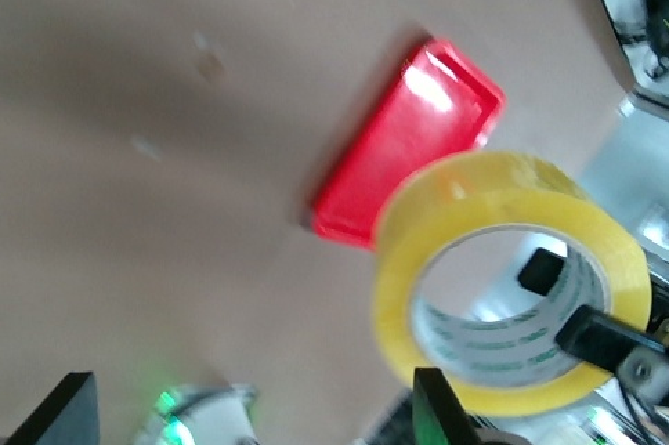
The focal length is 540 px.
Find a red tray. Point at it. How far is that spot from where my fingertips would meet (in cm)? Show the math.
Where the fingertips would meet: at (258, 379), depth ≈ 16.4 cm
Red tray: at (440, 109), depth ≈ 85.0 cm
Ahead = object depth − fingertip depth = 85.0 − 16.4 = 68.6 cm
Right of the fingertips ≈ 24.6 cm
Down from the fingertips ≈ -16.9 cm
Total distance = √(ahead² + right² + down²) = √(68.6² + 24.6² + (-16.9)²) = 74.8 cm
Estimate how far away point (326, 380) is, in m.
1.154
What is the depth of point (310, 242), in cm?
85.8
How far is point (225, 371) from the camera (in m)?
0.914
